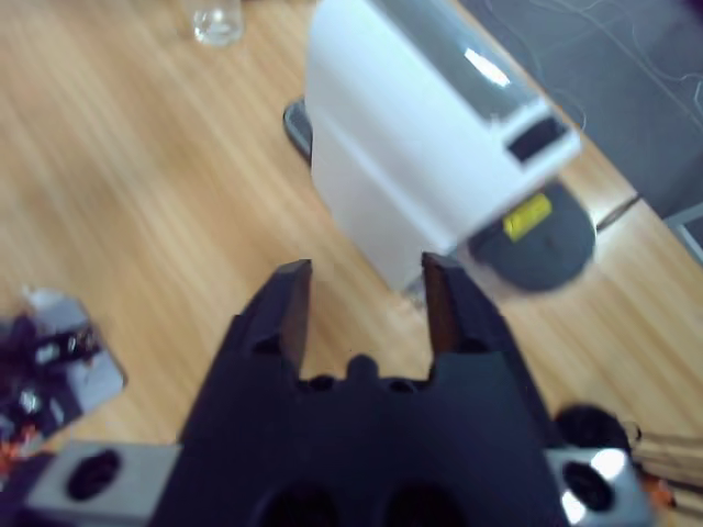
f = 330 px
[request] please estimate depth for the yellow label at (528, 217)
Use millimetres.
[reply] The yellow label at (528, 217) is at a depth of 240 mm.
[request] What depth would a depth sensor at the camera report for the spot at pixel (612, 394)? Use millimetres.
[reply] In this image, the depth of the spot at pixel (612, 394) is roughly 396 mm.
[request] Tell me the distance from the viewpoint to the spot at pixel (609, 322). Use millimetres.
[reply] The z-distance from the camera to the spot at pixel (609, 322) is 423 mm.
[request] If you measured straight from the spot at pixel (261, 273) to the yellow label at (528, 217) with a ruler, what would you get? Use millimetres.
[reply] Measured point to point, the spot at pixel (261, 273) and the yellow label at (528, 217) are 265 mm apart.
